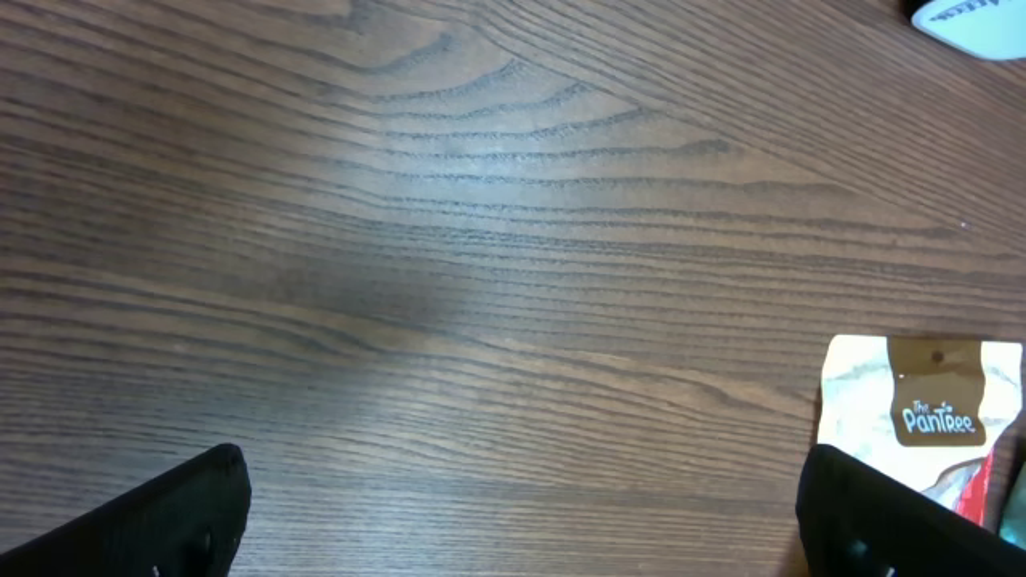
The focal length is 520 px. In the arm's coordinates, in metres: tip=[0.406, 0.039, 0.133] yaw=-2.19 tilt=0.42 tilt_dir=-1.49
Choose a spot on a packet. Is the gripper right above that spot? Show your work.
Packet: pixel (920, 393)
Spot straight below the gripper: (408, 307)
Error right in the picture: about 0.311 m
Error up in the picture: about -0.071 m
Picture right, in the arm's axes = (cos(yaw), sin(yaw)) = (cos(-2.19), sin(-2.19)) = (-0.580, -0.814)
Picture up, in the arm's axes = (-sin(yaw), cos(yaw)) = (0.814, -0.580)
Move = error right * picture right + error up * picture up = 0.311 * (-0.580, -0.814) + (-0.071) * (0.814, -0.580) = (-0.238, -0.212) m
New position = tip + move = (0.406, 0.039) + (-0.238, -0.212) = (0.168, -0.173) m
Distance to move = sqrt((-0.238)^2 + (-0.212)^2) = 0.319 m
Lined up (within 0.02 m)? 0.319 >= 0.02, so no
